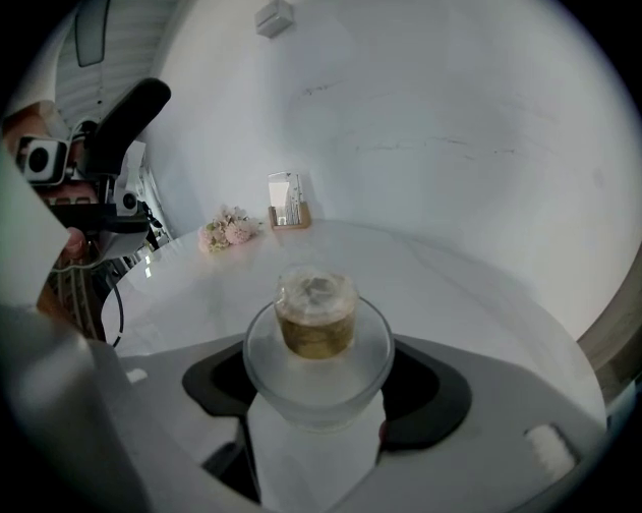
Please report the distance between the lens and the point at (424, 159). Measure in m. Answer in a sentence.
The point at (424, 159) lies at roughly 0.218 meters from the camera.

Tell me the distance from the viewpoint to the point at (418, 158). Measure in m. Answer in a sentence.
The distance between the lens and the point at (418, 158) is 0.223 meters.

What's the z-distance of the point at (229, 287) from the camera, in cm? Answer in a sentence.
From where the picture was taken, the point at (229, 287) is about 21.4 centimeters away.

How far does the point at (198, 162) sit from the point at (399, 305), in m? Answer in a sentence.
The Euclidean distance from the point at (399, 305) to the point at (198, 162) measures 0.995 meters.

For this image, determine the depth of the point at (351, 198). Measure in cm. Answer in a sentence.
Along the camera's viewing axis, the point at (351, 198) is 33.6 centimeters out.

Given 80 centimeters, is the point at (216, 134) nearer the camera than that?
yes

